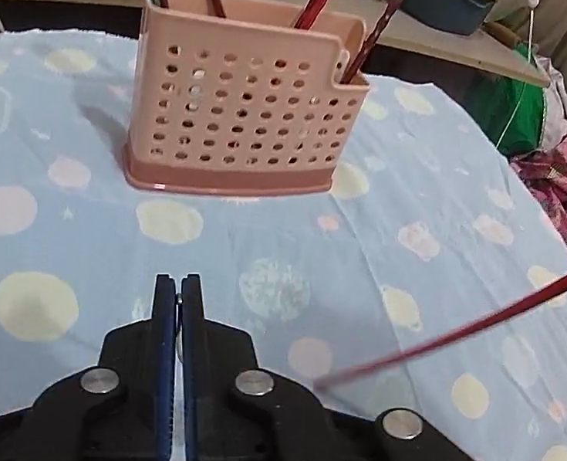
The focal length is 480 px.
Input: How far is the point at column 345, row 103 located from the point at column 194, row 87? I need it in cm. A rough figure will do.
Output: 13 centimetres.
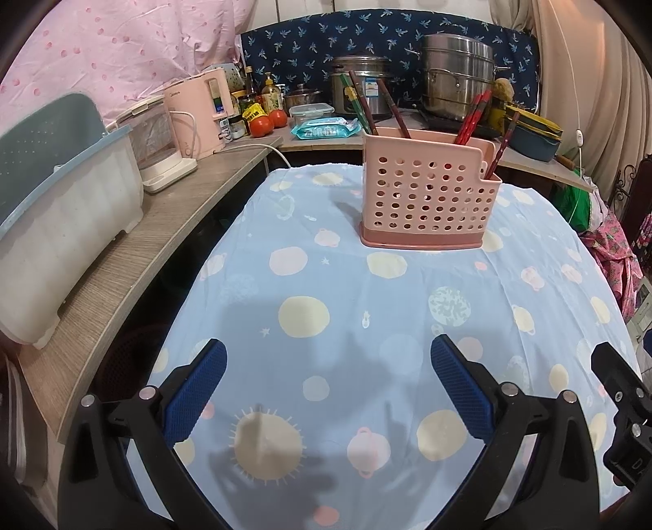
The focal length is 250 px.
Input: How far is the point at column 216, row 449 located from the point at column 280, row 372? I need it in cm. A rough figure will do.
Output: 10 centimetres.
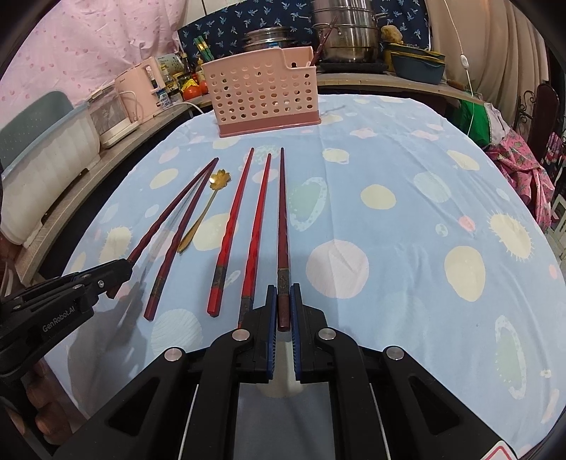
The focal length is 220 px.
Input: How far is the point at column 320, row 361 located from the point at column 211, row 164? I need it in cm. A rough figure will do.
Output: 29 centimetres.
